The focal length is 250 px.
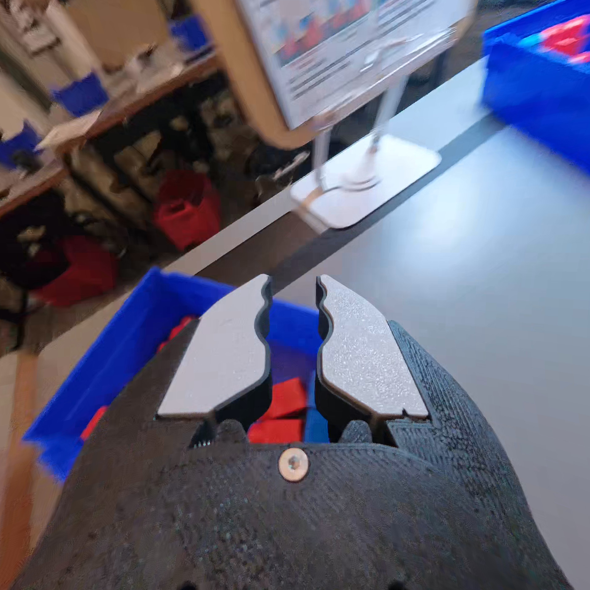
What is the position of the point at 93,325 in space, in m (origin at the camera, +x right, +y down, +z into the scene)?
(-0.358, 0.054, 0.440)

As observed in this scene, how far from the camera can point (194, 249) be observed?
18.59 inches

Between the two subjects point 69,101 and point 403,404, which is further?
point 69,101

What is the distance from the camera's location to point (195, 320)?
0.094 m

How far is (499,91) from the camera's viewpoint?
419 mm

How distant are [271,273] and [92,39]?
140.8 cm

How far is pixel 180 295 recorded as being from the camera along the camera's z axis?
1.133ft

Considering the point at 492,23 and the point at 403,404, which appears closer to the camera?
the point at 403,404

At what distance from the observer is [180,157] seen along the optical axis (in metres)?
2.116

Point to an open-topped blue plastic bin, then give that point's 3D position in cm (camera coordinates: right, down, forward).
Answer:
(105, 360), at (-21.9, 7.6, 28.6)

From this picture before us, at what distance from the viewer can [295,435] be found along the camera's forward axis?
0.242 metres

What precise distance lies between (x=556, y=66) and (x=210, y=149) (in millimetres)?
2227

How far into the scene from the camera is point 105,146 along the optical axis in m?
1.196

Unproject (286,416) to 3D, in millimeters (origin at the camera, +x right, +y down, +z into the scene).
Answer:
(-9, 127, 260)

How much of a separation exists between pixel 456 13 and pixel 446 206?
0.227 meters

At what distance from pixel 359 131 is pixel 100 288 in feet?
6.885

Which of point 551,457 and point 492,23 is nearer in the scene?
point 551,457

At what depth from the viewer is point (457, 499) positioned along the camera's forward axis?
0.045 m
